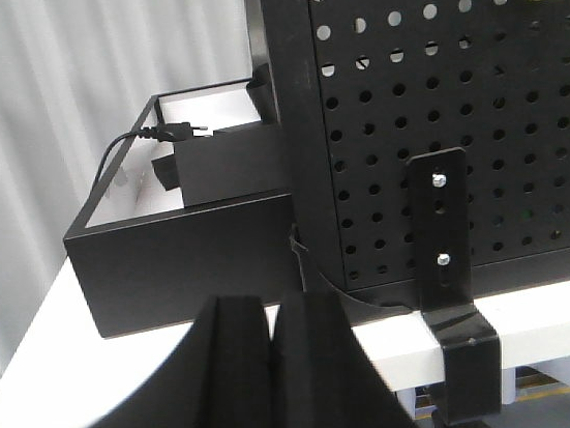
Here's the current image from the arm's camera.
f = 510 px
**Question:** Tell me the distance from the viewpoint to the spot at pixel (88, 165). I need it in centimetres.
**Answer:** Approximately 97cm

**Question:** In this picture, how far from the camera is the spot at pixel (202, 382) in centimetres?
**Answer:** Approximately 8cm

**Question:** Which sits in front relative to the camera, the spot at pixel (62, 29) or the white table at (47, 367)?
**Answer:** The white table at (47, 367)

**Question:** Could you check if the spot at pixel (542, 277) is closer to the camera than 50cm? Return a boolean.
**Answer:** True

